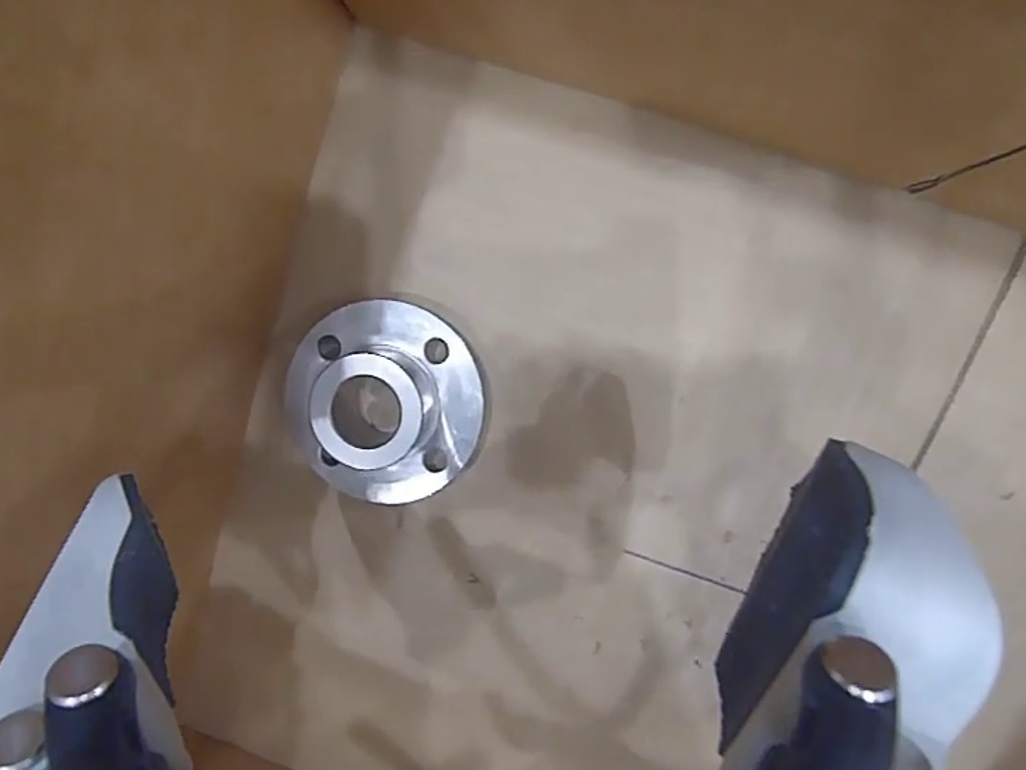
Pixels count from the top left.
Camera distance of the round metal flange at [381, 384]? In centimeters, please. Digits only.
19.1
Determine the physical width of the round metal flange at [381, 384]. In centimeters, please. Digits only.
5.8
